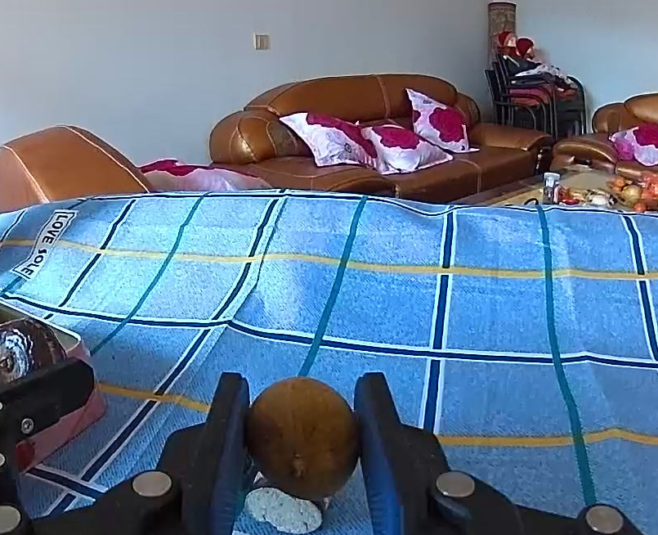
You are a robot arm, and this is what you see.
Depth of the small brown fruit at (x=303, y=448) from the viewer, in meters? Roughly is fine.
0.10
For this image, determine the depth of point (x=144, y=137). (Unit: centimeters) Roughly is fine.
236
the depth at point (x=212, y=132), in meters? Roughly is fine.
2.58
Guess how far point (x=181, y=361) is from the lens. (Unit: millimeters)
310
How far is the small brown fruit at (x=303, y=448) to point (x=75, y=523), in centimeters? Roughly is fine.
5
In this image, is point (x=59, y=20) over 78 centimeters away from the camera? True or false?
True
